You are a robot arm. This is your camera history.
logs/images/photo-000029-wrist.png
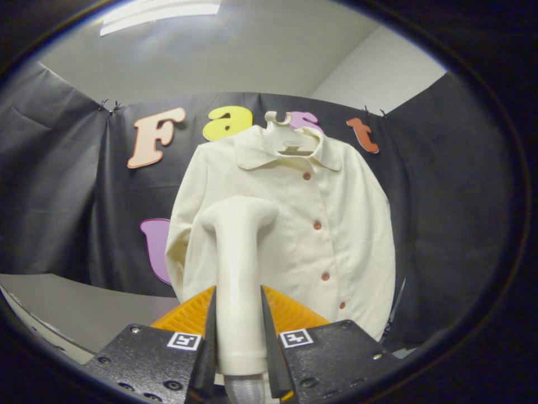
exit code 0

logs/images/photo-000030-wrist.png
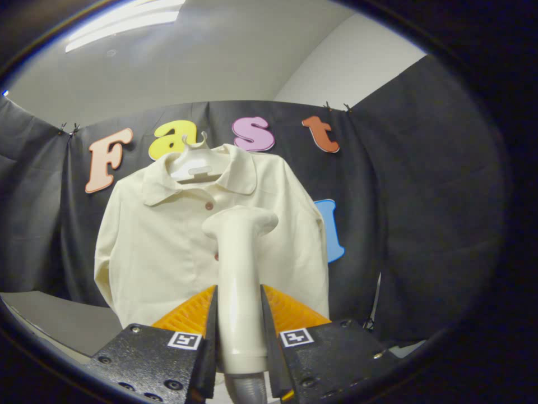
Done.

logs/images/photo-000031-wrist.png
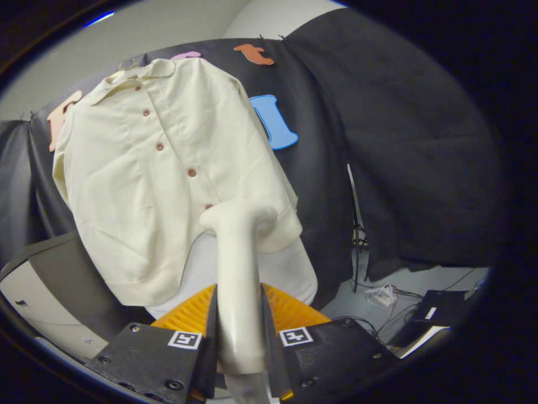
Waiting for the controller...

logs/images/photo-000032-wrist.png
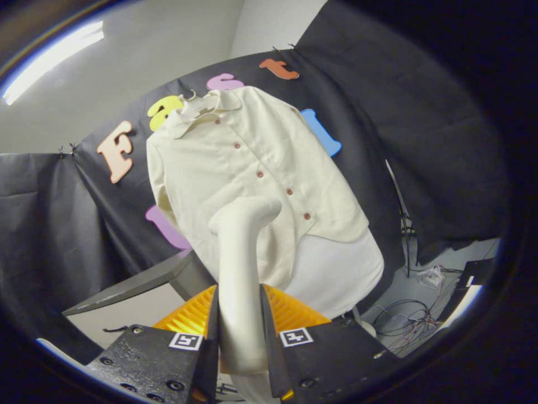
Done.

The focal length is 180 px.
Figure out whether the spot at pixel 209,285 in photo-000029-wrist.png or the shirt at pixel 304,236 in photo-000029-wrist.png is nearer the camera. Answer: spot at pixel 209,285 in photo-000029-wrist.png
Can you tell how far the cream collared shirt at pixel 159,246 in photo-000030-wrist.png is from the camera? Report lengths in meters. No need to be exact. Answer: 0.26
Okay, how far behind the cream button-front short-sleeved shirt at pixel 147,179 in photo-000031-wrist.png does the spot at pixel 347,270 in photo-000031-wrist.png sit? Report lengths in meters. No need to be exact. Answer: 0.81
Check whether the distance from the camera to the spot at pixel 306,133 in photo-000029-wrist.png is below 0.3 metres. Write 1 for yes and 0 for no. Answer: 0
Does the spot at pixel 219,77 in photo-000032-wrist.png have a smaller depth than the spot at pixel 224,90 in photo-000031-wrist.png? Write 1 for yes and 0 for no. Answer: 0
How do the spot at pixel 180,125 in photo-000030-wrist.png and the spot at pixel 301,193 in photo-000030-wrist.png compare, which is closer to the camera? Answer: spot at pixel 301,193 in photo-000030-wrist.png
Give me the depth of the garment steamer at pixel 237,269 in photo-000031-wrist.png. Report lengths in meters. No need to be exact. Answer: 0.13
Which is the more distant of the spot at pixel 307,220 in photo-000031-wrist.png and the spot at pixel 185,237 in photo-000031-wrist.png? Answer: spot at pixel 307,220 in photo-000031-wrist.png
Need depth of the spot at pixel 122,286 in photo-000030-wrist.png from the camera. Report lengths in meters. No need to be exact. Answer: 0.21
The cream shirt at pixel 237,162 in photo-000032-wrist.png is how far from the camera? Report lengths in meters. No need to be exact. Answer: 0.42
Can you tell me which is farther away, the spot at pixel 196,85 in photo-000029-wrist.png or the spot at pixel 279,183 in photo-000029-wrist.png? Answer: spot at pixel 196,85 in photo-000029-wrist.png
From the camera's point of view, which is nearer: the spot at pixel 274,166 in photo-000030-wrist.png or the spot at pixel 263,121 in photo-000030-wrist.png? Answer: spot at pixel 274,166 in photo-000030-wrist.png
